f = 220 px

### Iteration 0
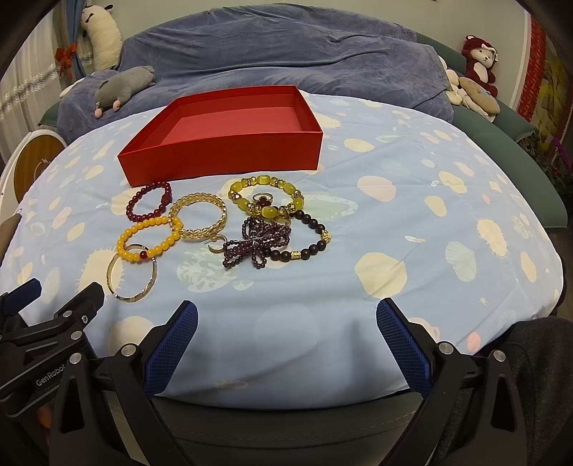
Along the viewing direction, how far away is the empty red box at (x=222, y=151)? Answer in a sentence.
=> In camera coordinates, the empty red box at (x=222, y=151) has a depth of 214 mm.
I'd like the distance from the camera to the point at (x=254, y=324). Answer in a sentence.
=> The distance between the lens and the point at (x=254, y=324) is 141 mm.

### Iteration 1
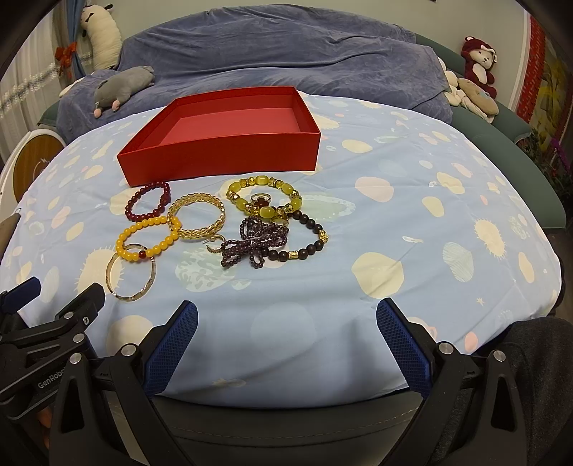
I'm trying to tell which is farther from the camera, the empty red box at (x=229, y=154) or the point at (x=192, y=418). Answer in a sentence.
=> Comparing the empty red box at (x=229, y=154) with the point at (x=192, y=418), the object at greater depth is the empty red box at (x=229, y=154).
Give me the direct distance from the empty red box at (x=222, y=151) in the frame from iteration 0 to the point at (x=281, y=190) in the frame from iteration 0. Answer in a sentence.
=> The segment joining the empty red box at (x=222, y=151) in the frame from iteration 0 and the point at (x=281, y=190) in the frame from iteration 0 has a length of 77 mm.

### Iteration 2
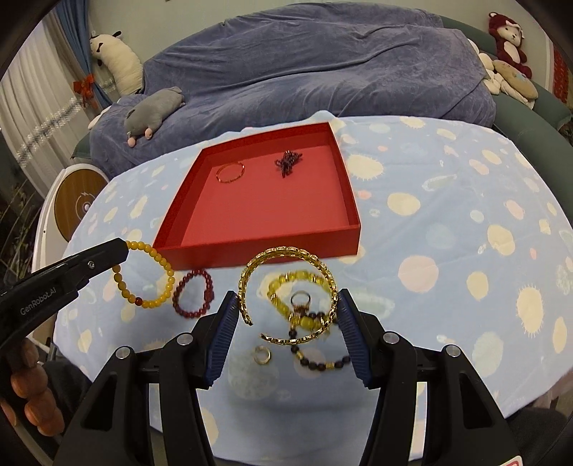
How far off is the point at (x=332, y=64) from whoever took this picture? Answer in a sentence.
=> The camera sees the point at (x=332, y=64) at a depth of 900 mm.
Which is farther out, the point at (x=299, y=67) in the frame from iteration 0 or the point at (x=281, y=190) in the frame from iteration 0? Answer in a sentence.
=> Out of the point at (x=299, y=67) in the frame from iteration 0 and the point at (x=281, y=190) in the frame from iteration 0, the one further from the camera is the point at (x=299, y=67) in the frame from iteration 0.
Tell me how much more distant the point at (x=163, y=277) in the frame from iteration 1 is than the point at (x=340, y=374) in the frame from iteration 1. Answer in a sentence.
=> Along the optical axis, the point at (x=163, y=277) in the frame from iteration 1 is offset behind the point at (x=340, y=374) in the frame from iteration 1 by 38 mm.
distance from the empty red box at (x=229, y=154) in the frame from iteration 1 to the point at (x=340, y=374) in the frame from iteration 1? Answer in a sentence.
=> From the empty red box at (x=229, y=154) in the frame from iteration 1 to the point at (x=340, y=374) in the frame from iteration 1 it is 225 mm.
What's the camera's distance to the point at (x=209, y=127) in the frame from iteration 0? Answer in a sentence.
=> The camera sees the point at (x=209, y=127) in the frame from iteration 0 at a depth of 331 mm.
